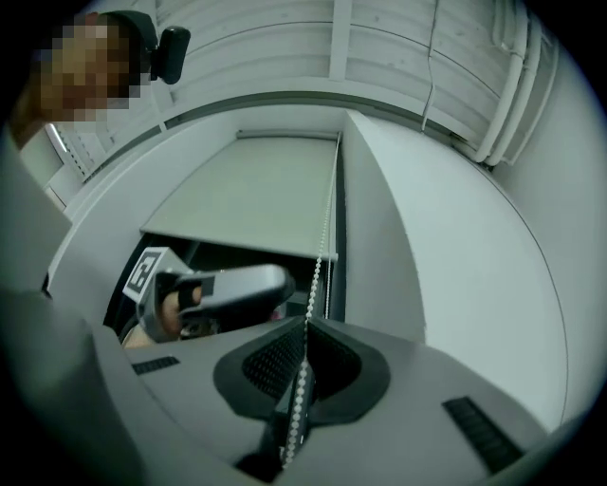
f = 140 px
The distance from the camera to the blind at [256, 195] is 19.3 inches.
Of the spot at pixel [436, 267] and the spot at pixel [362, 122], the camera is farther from the spot at pixel [362, 122].
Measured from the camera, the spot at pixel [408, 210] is 5.6 inches away.
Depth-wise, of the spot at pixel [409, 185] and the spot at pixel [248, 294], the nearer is the spot at pixel [248, 294].
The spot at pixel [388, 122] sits 32.6 inches from the camera.
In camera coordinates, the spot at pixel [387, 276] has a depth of 5.9 inches.
